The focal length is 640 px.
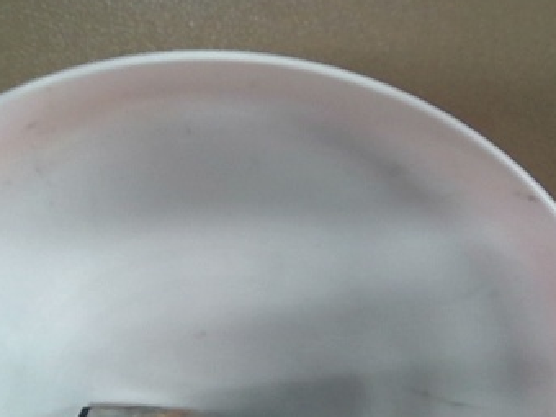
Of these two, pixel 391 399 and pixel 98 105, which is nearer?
pixel 98 105

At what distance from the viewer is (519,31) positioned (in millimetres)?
134

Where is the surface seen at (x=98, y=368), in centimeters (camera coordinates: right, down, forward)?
(-4.1, 3.7, 14.4)

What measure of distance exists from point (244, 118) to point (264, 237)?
27 mm

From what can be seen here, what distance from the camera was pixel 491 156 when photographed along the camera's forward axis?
0.12 meters

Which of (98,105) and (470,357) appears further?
(470,357)

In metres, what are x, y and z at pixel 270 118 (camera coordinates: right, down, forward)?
(-0.001, -0.018, 0.129)

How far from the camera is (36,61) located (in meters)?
0.13

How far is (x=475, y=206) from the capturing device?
0.13m

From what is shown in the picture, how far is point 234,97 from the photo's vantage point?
0.412ft

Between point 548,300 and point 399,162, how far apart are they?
0.04 meters

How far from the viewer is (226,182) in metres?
0.14

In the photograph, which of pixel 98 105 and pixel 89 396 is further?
pixel 89 396

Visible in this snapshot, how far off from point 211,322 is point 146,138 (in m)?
0.04

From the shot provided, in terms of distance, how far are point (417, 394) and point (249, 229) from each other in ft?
0.19

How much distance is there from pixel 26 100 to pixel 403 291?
87mm

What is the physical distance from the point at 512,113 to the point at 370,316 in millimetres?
54

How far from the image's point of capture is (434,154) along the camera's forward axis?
127mm

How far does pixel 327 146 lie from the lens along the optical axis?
0.432ft

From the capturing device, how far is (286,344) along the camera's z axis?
14.5 cm

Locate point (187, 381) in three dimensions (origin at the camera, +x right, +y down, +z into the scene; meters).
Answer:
(-0.021, 0.041, 0.146)
